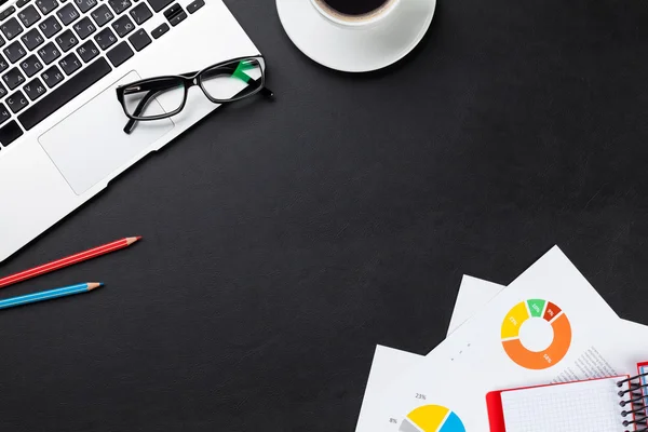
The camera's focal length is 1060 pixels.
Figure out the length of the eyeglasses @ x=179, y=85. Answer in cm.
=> 13.1 centimetres.
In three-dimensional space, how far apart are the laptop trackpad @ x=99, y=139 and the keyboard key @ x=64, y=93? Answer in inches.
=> 2.0 inches.
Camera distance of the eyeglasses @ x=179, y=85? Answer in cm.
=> 94.5 centimetres.
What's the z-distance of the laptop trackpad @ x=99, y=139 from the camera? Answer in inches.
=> 37.3 inches.
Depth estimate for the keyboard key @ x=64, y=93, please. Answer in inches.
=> 36.8 inches.
